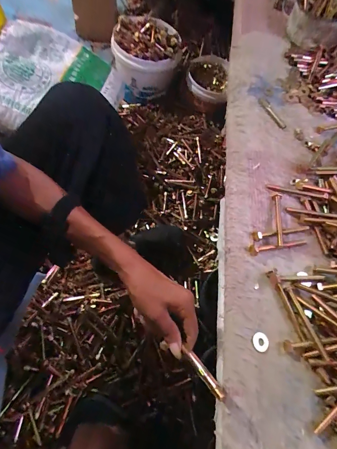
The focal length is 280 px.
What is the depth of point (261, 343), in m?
0.38
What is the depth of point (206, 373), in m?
0.33
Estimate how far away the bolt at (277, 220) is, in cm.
46.4
